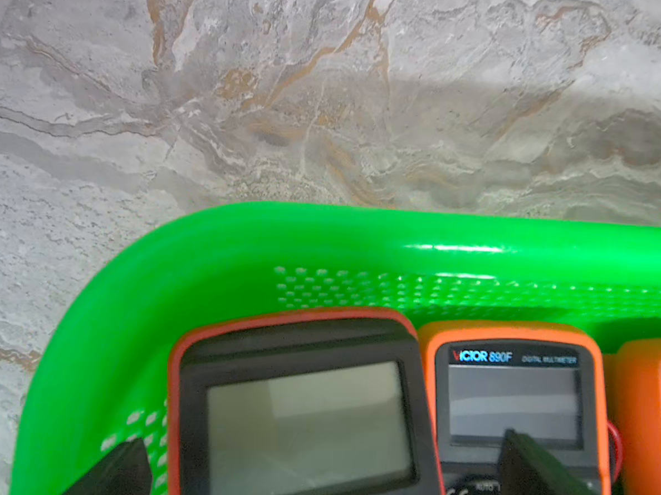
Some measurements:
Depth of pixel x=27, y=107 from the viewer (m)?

It's 0.20 m away.

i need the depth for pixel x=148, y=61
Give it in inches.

I'd say 8 in.

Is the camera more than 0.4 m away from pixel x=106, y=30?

no

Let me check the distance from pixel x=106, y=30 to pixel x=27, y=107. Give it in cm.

Just about 6 cm.

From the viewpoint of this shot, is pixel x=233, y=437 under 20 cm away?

yes

